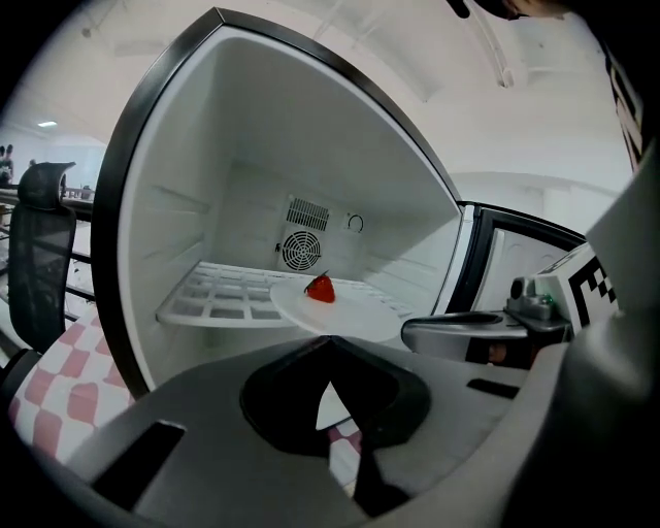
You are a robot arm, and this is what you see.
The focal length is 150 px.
As for the open fridge located at 258,155 and point 398,159, the farther away is the open fridge located at 258,155.
The distance from the camera to point 262,224 is 259 mm.
Between point 441,167 and point 468,267, the one lying at greater depth is point 468,267.
The camera sees point 293,168 at a depth of 219 mm.
The camera sees point 387,178 at a depth of 190 mm.
Seen from the camera, point 295,238 lies at a depth of 291 mm.
